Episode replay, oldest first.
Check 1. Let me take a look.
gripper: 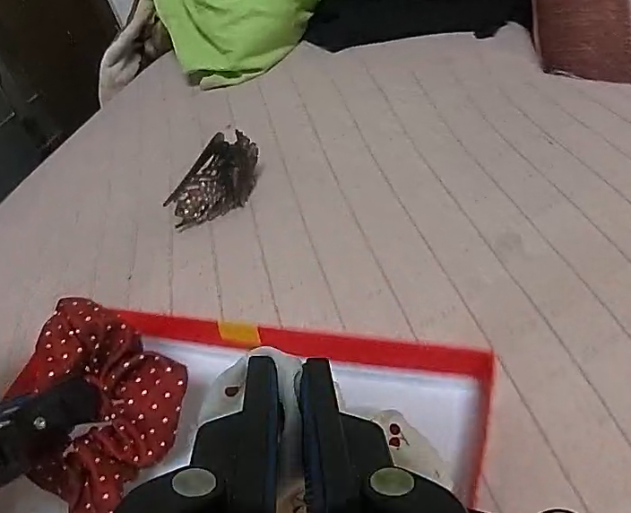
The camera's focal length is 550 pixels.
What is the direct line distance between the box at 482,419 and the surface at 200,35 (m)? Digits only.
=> 0.521
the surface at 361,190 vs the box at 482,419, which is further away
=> surface at 361,190
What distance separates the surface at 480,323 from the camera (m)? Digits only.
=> 0.287
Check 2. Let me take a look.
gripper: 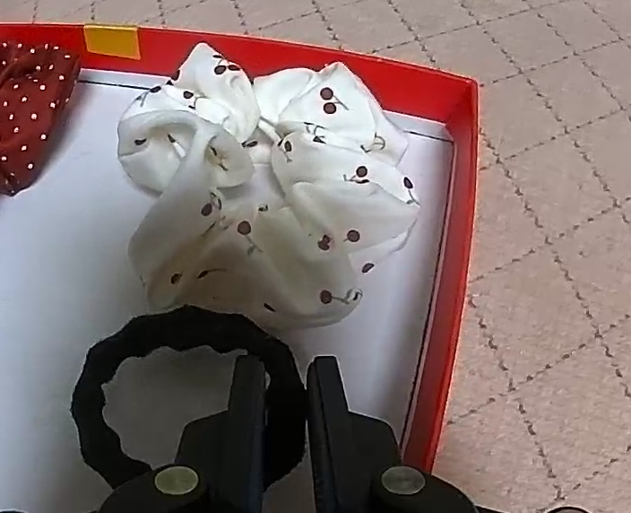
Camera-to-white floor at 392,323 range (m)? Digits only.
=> 0.149
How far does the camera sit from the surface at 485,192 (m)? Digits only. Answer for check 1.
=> 0.361
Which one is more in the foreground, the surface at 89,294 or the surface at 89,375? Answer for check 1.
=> surface at 89,375
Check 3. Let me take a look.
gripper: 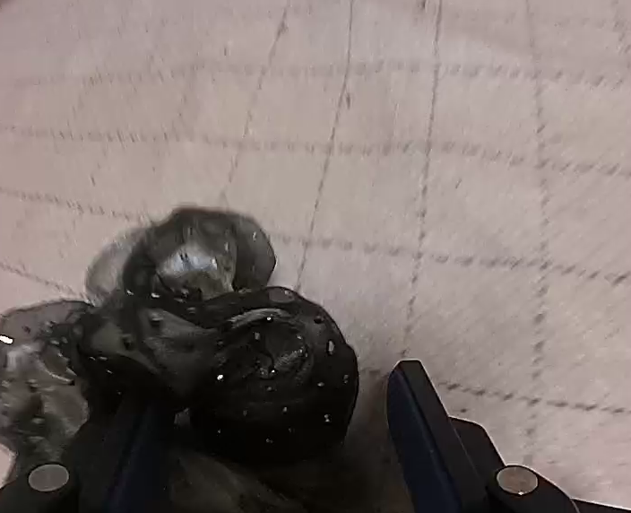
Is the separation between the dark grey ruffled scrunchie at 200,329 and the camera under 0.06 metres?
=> Nope
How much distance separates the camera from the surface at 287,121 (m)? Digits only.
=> 0.185
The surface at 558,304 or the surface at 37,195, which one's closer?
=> surface at 558,304
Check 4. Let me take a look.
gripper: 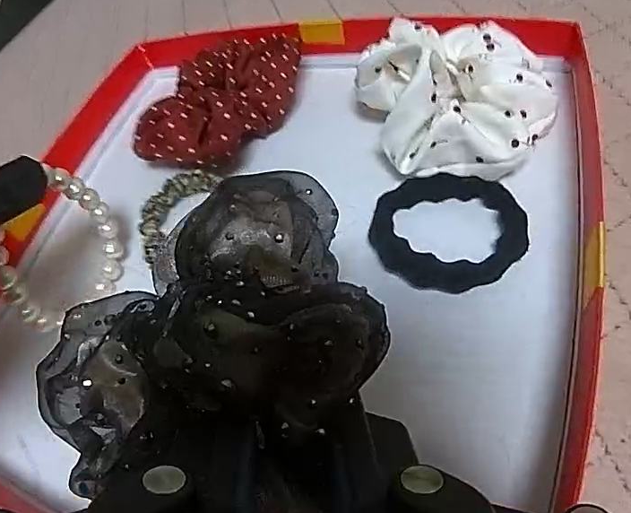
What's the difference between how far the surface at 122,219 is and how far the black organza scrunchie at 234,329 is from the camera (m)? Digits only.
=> 0.157
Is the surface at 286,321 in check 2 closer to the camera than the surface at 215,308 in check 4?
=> Nope
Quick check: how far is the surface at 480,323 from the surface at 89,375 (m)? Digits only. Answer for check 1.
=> 0.200
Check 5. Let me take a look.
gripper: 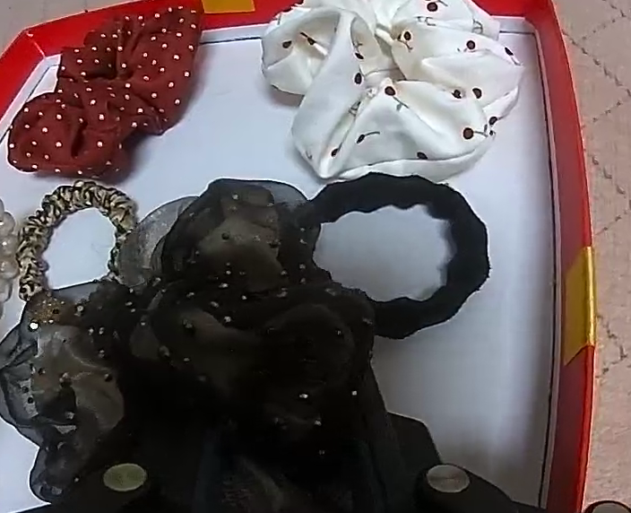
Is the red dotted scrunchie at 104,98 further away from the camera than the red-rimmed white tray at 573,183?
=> Yep
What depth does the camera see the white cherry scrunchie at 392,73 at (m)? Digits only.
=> 0.161
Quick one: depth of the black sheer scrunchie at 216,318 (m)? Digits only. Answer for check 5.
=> 0.101
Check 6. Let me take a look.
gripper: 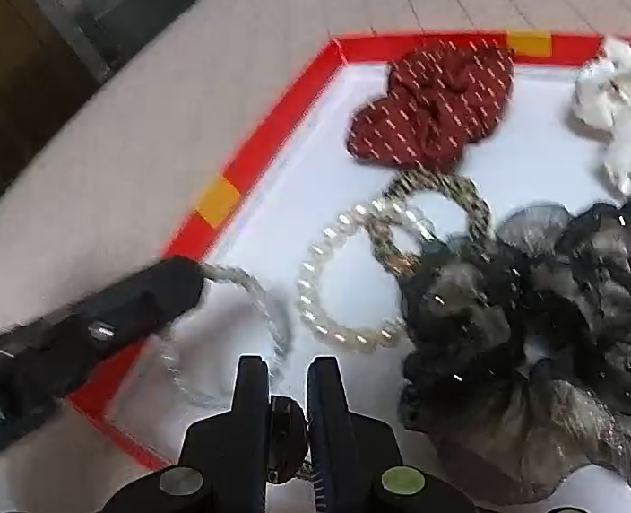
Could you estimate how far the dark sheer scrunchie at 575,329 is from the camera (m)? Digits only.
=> 0.140
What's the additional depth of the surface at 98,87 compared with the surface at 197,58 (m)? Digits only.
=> 0.397
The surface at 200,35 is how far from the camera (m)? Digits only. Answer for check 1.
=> 0.583
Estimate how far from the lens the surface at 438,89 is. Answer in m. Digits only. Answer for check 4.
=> 0.200
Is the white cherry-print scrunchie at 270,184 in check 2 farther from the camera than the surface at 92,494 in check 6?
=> Nope
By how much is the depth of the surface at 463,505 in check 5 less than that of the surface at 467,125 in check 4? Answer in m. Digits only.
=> 0.126
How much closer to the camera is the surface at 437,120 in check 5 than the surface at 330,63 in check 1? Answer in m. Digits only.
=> 0.387
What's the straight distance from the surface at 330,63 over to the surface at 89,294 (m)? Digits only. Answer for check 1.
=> 0.329
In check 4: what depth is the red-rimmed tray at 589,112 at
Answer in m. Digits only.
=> 0.193
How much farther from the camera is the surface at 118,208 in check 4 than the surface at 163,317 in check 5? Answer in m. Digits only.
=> 0.159
